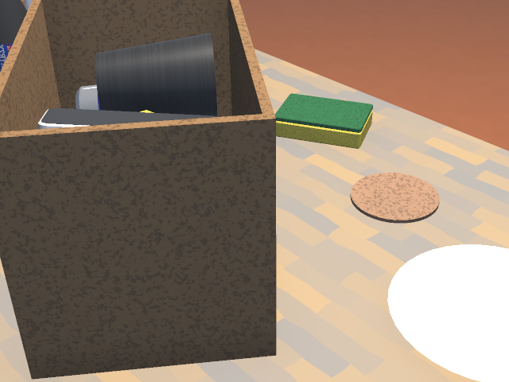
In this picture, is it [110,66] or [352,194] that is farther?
[352,194]

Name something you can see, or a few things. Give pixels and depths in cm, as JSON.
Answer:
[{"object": "cup", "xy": [159, 77], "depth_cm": 62.6}, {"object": "sponge", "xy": [324, 120], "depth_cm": 90.3}]

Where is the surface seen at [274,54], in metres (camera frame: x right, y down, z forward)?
(0.083, -0.556, 2.967)

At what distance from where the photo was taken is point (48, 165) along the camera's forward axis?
48.7cm

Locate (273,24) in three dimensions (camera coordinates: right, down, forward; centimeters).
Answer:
(8.4, -74.8, 326.9)

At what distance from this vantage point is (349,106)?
93.6cm

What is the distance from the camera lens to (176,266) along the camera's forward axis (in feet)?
1.788

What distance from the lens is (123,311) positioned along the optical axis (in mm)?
562

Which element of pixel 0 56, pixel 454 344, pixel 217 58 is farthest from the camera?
pixel 0 56

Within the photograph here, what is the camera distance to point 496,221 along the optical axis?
764 millimetres

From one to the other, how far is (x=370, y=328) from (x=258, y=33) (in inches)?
104.90

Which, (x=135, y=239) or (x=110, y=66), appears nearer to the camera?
(x=135, y=239)

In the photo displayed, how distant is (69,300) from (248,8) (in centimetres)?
306.4

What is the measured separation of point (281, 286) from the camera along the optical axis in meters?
0.681

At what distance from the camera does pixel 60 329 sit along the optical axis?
564 millimetres

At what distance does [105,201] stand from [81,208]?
0.68 inches

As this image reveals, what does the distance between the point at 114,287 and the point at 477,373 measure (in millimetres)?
288

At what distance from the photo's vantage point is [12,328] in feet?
2.100
